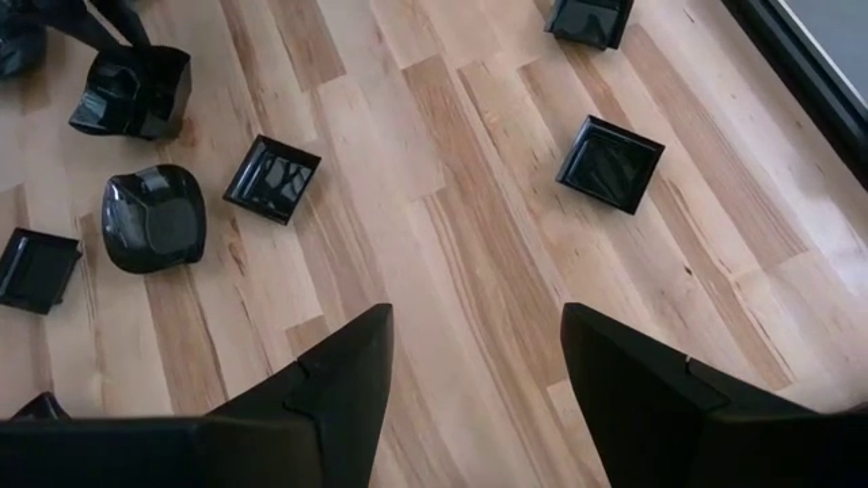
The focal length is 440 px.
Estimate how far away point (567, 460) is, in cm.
29.5
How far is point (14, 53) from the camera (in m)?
0.41
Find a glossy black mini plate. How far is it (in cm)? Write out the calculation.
Location: (613, 157)
Edge pixels: (573, 147), (649, 180)
Size in pixels = √((649 - 573)² + (180 - 147)²) = 83 px
Actual size ≈ 6.1 cm
Depth = focal length × actual size / size in pixels = 440 × 6.1 / 83 = 32.3 cm
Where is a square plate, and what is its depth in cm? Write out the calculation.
Location: (41, 255)
Edge pixels: (29, 311), (45, 234)
Size in pixels = √((45 - 29)² + (311 - 234)²) = 79 px
Actual size ≈ 6.4 cm
Depth = focal length × actual size / size in pixels = 440 × 6.4 / 79 = 35.6 cm
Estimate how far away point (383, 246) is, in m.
0.35
